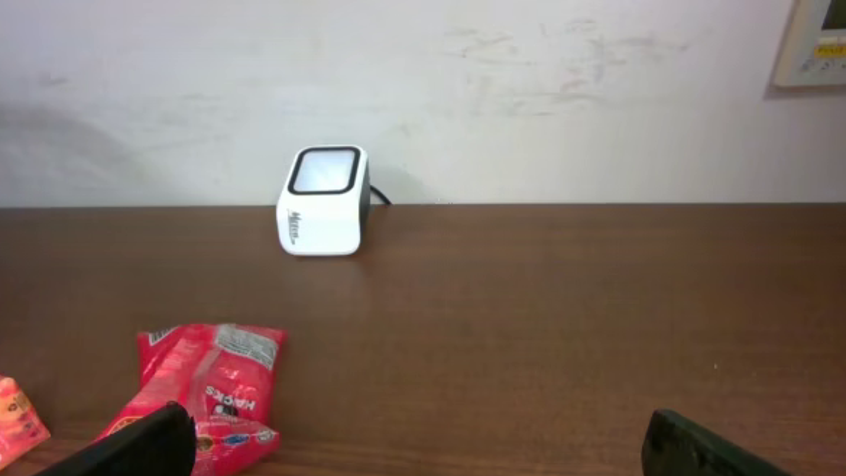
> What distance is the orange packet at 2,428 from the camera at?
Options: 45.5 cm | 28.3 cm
28.3 cm
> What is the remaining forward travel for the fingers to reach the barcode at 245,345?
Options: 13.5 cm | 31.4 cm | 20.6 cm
20.6 cm
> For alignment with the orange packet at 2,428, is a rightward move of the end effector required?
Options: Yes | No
No
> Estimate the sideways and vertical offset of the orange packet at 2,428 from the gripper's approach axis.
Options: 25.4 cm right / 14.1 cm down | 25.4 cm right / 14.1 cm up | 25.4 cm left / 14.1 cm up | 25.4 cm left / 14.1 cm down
25.4 cm left / 14.1 cm down
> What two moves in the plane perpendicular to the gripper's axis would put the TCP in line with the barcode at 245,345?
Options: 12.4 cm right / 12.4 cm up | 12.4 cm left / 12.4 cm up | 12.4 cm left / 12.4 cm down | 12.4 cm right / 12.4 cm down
12.4 cm left / 12.4 cm down
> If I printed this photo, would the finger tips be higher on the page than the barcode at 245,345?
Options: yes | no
no
